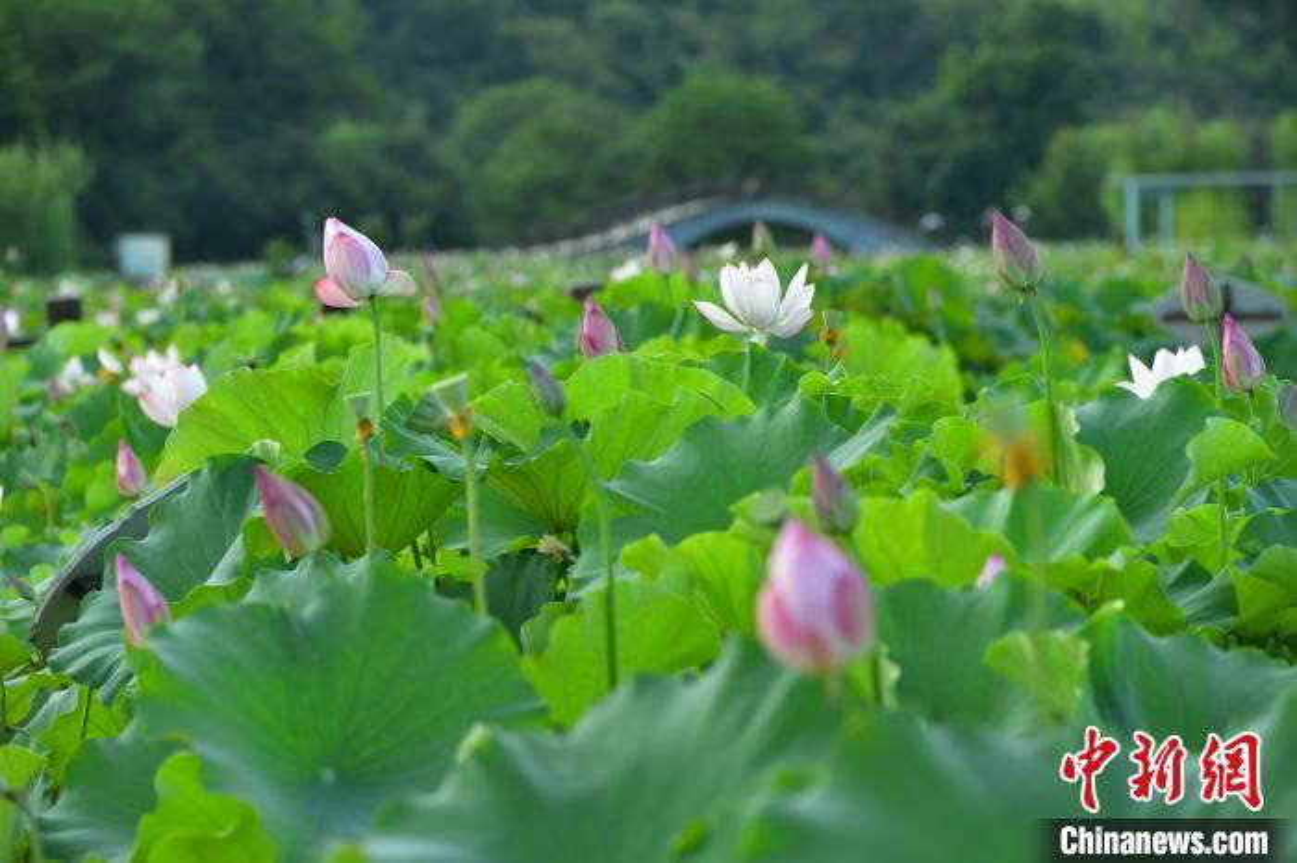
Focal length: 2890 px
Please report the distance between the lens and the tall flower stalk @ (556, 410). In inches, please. approximately 170 in
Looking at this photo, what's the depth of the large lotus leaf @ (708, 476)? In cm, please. approximately 438 cm
